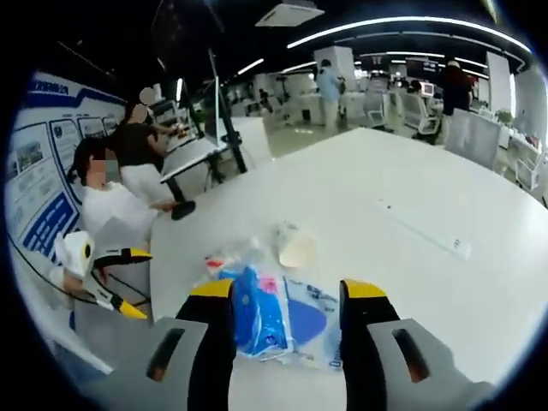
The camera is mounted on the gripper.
the paper cup, width
Answer in a sentence.

I'd say 6.7 cm.

Tell me the distance from the viewpoint to the paper cup. Tell me briefly.

Close to 30.0 cm.

